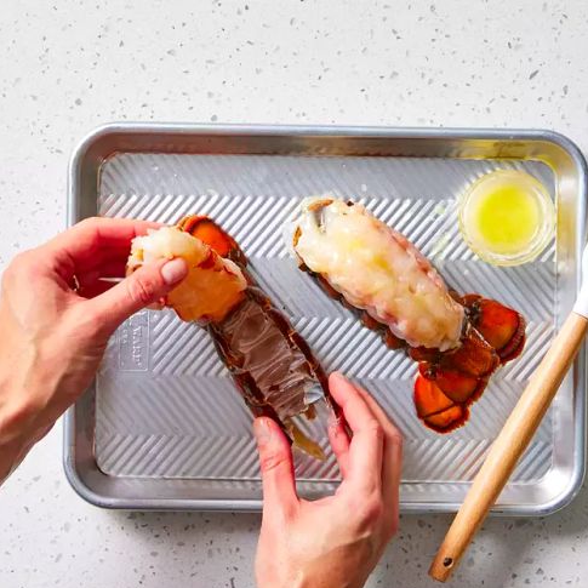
**Give the depth of the pastry brush relative to the camera. (Unit: centimeters)**
81.4

**Any idea how far the wooden brush handle at pixel (x=509, y=444) is from the small glass bowl at pixel (x=527, y=194) in centimeters?**
15.9

**Distance of the wooden brush handle from the lens in centimeters?**
81.2

**what depth is the aluminum baking sheet at pixel (x=253, y=197) at
(Unit: centimeters)**
85.1

**Work out how far the small glass bowl is from the camera's viewpoint. (Unit: centimeters)**
84.7

**How far does the aluminum baking sheet at pixel (x=253, y=197) sit from the pastry brush at pixel (x=553, y=367) in centimeters?**
21.6

